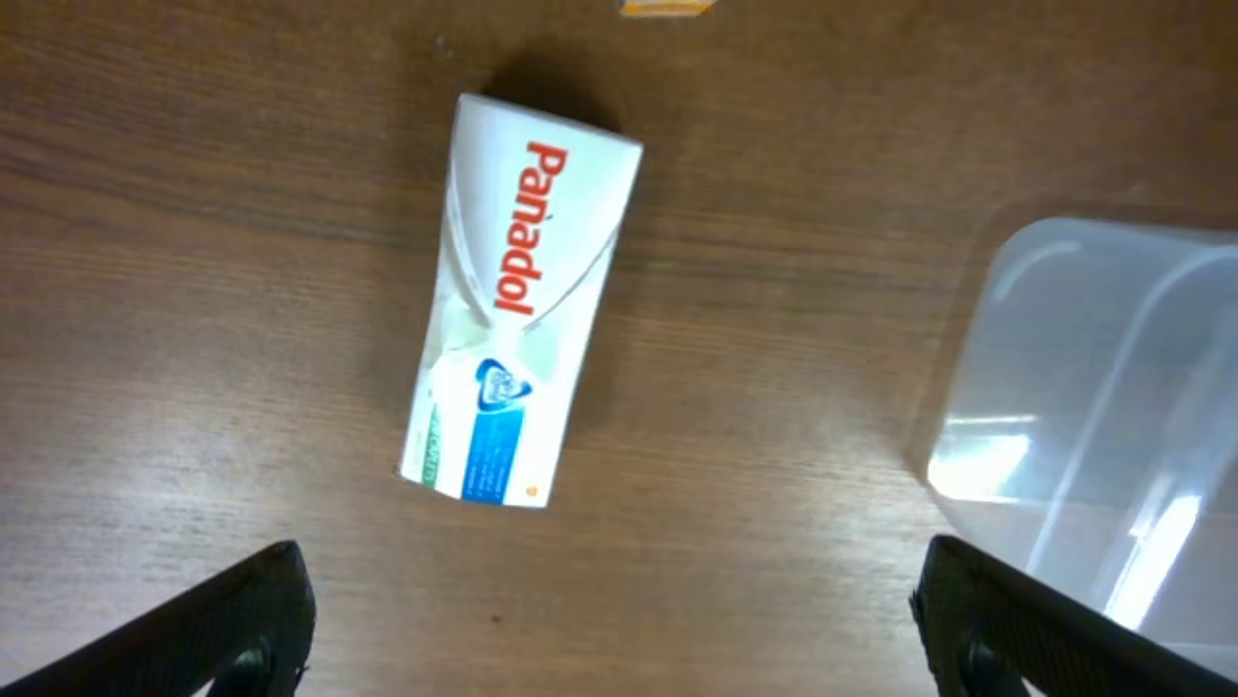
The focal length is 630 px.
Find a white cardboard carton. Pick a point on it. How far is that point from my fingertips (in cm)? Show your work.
Where the fingertips would meet: at (616, 572), depth ≈ 9.5 cm
White cardboard carton: at (538, 171), depth ≈ 17.0 cm
Forward = object depth - fingertip depth = 17.0 - 9.5 = 7.5 cm
Right of the fingertips ≈ -2.2 cm
Down from the fingertips ≈ -8.2 cm
Total distance = √(forward² + right² + down²) = √(7.5² + (-2.2)² + (-8.2)²) = 11.3 cm
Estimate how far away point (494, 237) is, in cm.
17.5
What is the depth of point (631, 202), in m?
0.20
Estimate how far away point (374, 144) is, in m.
0.19
